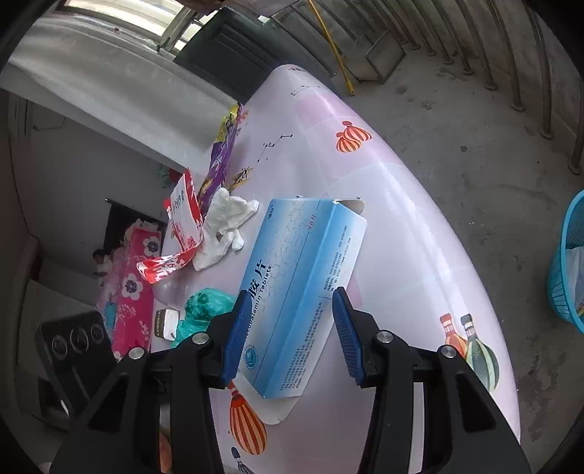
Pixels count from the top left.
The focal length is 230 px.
- Tell me which of the spot at 291,223 and the spot at 342,120 sits nearer to the lens.
- The spot at 291,223.
- Tell me which of the spot at 375,162 and the spot at 154,384 sits nearer to the lens.
- The spot at 154,384.
- Tell me which of the spot at 282,292 and the spot at 367,371 sits nearer to the lens.
- The spot at 367,371.
- Find the depth of the spot at 136,162.
- 159.1 cm.
